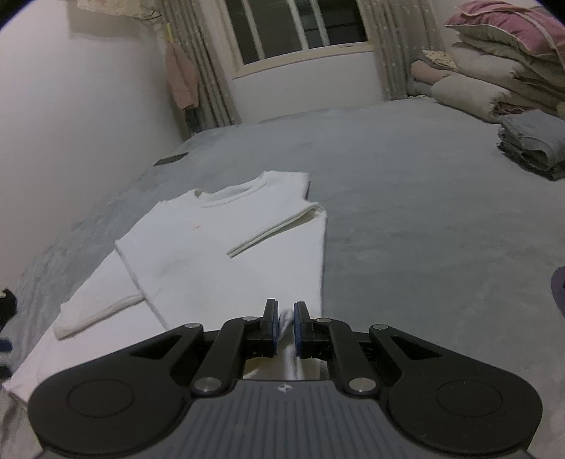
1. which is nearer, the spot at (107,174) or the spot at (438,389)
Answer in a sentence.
That would be the spot at (438,389).
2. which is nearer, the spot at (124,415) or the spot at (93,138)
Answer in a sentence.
That would be the spot at (124,415).
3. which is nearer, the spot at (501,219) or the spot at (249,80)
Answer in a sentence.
That would be the spot at (501,219).
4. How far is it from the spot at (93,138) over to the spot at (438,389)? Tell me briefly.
Somewhere around 78.6 in.
